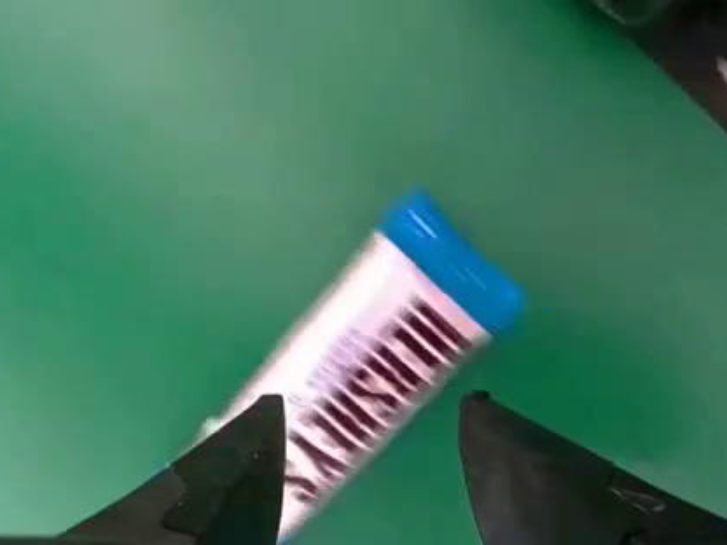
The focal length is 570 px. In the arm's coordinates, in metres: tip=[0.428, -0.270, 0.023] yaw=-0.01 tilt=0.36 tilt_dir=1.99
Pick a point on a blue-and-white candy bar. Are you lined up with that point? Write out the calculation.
Blue-and-white candy bar: pixel (374, 355)
Going straight down, the gripper lands at: (378, 410)
Error right in the picture: about 0.000 m
Error up in the picture: about 0.011 m
Picture right, in the arm's axes = (cos(yaw), sin(yaw)) = (cos(-0.01), sin(-0.01)) = (1.000, -0.010)
Picture up, in the arm's axes = (-sin(yaw), cos(yaw)) = (0.010, 1.000)
Move = error right * picture right + error up * picture up = 0.000 * (1.000, -0.010) + 0.011 * (0.010, 1.000) = (0.000, 0.011) m
Goal = tip + move = (0.428, -0.270) + (0.000, 0.011) = (0.428, -0.259) m
Length of the move = sqrt(0.000^2 + 0.011^2) = 0.011 m
Lined up (within 0.02 m)? 0.011 < 0.02, so yes
